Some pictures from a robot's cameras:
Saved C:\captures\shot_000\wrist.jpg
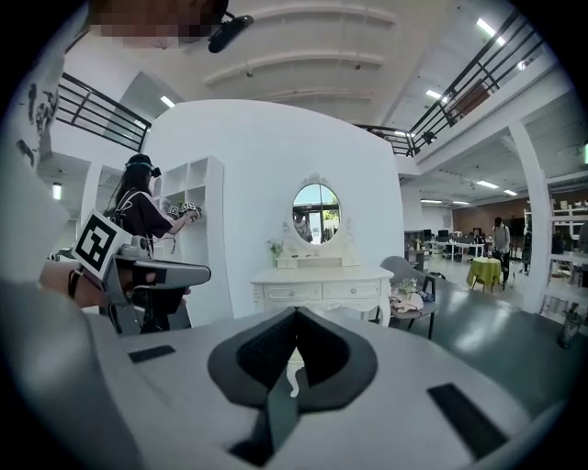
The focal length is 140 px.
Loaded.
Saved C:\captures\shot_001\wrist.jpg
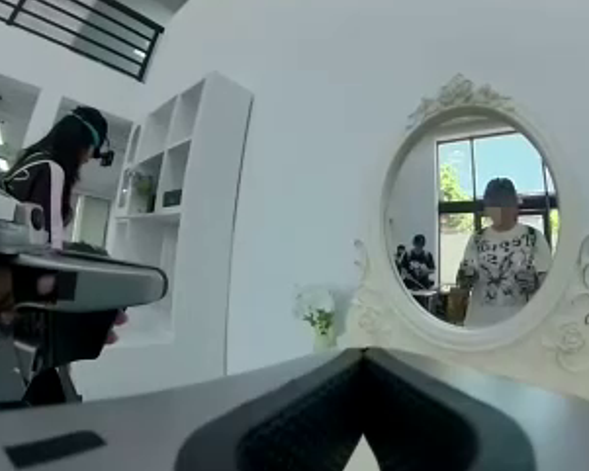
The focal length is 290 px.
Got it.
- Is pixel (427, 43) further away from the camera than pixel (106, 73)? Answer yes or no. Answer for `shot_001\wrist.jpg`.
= No.
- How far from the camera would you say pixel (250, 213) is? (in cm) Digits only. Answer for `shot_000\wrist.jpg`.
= 132
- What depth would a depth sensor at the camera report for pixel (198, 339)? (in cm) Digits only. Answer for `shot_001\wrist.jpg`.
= 123
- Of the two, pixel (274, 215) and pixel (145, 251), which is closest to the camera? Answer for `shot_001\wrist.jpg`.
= pixel (274, 215)
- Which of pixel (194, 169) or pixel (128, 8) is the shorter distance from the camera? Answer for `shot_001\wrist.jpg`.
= pixel (194, 169)
